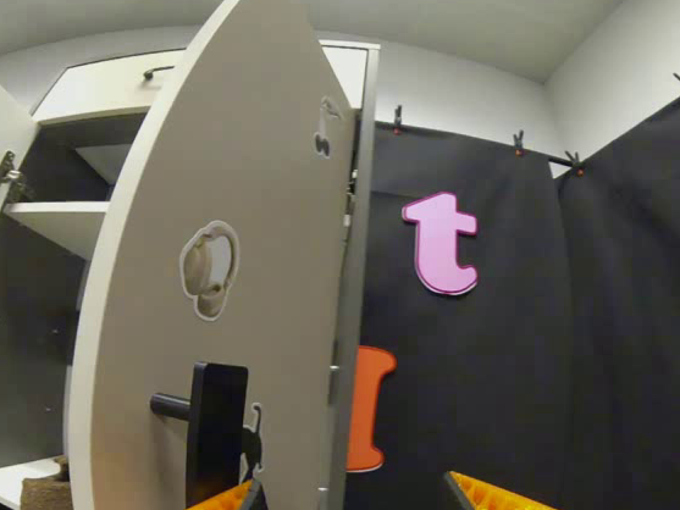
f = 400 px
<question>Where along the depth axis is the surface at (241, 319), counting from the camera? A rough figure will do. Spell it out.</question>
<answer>one hundred ninety-eight millimetres</answer>
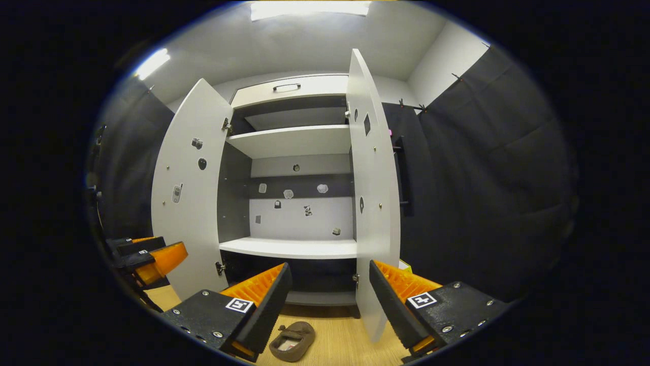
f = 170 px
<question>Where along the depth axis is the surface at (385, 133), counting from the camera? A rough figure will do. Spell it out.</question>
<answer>two hundred twenty-one millimetres</answer>
